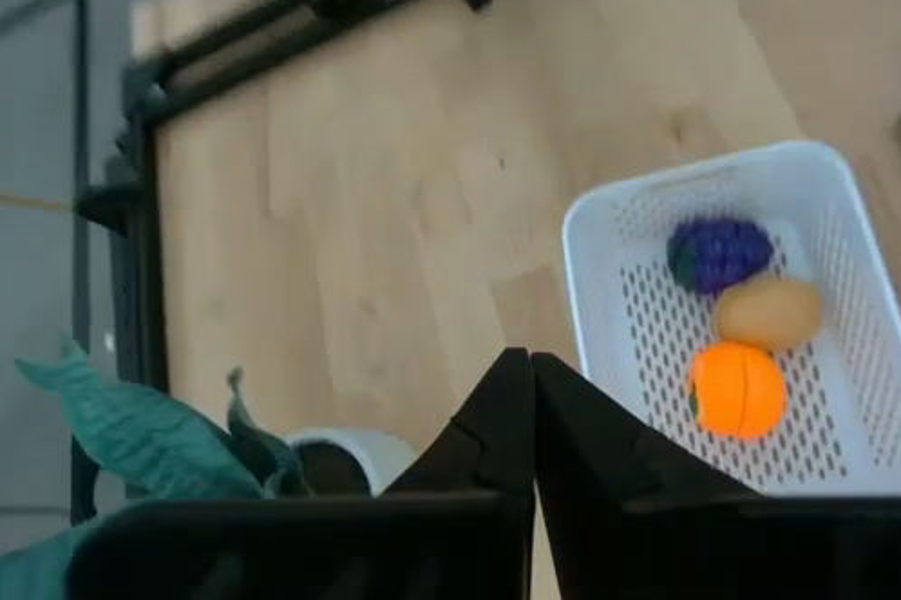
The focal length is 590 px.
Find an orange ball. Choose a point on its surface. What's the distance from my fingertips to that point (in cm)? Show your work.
Where the fingertips would meet: at (536, 383), depth ~ 11.0 cm
Orange ball: at (737, 376), depth ~ 31.2 cm
Ahead = object depth - fingertip depth = 31.2 - 11.0 = 20.2 cm
Right of the fingertips ~ 12.6 cm
Down from the fingertips ~ 3.2 cm
Straight-line distance = sqrt(ahead**2 + right**2 + down**2) = sqrt(20.2**2 + 12.6**2 + 3.2**2) = 24.0 cm
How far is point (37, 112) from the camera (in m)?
2.012
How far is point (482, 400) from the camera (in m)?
0.084
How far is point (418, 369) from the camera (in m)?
0.428
